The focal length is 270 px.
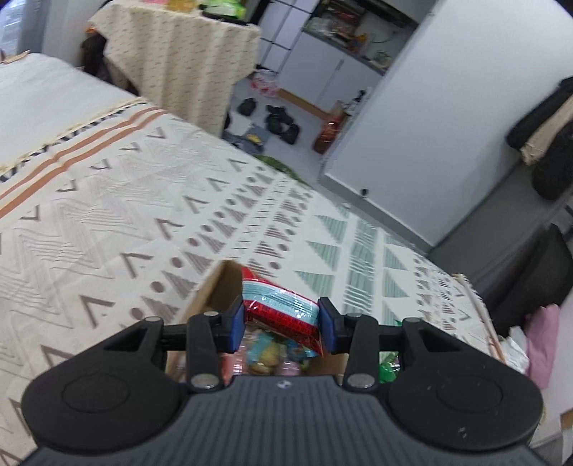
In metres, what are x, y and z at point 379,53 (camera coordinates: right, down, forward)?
(0.991, -1.908, 2.124)

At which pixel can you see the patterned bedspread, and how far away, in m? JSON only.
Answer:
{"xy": [107, 222], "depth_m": 0.314}

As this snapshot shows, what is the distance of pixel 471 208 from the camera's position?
1354 mm

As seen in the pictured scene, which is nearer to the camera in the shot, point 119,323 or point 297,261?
point 119,323

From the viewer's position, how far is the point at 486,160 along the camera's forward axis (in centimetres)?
114.9

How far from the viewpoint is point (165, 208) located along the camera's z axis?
1.255 ft

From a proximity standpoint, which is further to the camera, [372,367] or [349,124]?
[349,124]

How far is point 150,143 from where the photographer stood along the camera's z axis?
1.533 ft

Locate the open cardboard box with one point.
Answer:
[218,287]

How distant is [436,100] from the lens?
1073 millimetres

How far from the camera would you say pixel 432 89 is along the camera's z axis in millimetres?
1043

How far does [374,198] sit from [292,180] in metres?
1.11

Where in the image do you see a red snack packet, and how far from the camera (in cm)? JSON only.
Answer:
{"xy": [281, 312], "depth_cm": 12.9}

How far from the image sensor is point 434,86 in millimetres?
1029

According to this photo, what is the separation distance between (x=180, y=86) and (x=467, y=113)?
135.6cm

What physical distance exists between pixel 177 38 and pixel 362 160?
118.1cm

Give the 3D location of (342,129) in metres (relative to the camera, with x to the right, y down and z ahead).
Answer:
(0.386, -0.712, 1.605)

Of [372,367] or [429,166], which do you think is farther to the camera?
[429,166]

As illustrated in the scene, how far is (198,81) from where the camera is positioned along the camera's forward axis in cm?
63.5

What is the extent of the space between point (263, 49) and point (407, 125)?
2205 mm
